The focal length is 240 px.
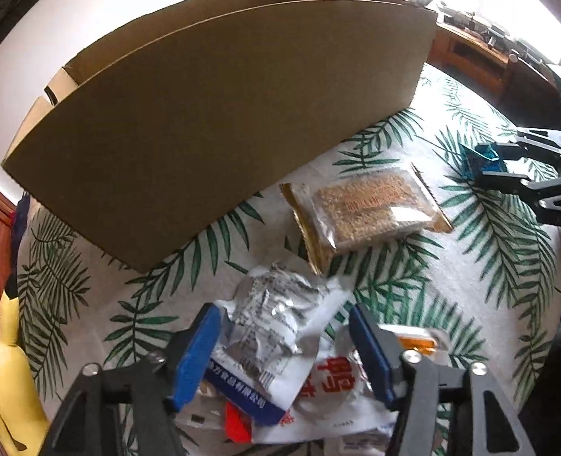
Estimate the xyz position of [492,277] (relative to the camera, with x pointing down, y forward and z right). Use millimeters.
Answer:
(34, 128, 160)

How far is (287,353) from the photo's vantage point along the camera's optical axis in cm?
9.2

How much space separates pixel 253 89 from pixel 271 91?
0.039 ft

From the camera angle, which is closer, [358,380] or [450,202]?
[358,380]

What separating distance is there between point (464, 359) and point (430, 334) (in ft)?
0.14

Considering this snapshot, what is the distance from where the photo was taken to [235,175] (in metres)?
0.14

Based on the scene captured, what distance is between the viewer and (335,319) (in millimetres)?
127

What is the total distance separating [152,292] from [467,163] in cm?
28.1

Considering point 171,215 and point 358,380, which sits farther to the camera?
point 171,215

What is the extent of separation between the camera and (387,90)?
6.77 inches

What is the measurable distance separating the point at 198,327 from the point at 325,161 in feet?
0.50

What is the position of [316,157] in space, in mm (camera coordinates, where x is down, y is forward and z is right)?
(-57, 188, 29)

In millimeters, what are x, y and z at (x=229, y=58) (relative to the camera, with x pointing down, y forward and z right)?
(-70, 81, -21)

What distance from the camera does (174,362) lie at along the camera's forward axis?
0.07 m

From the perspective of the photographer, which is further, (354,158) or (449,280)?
(354,158)

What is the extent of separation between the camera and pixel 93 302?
14.1 centimetres

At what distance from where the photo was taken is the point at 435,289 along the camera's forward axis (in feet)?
0.43

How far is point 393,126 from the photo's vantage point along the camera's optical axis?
0.678 ft

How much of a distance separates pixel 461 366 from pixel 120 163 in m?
0.22

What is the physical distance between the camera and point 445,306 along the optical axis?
12.4 cm

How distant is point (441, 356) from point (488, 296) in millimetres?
69

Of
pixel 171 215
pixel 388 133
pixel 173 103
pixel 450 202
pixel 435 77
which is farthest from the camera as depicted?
pixel 435 77

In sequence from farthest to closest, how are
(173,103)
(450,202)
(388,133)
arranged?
(388,133)
(450,202)
(173,103)
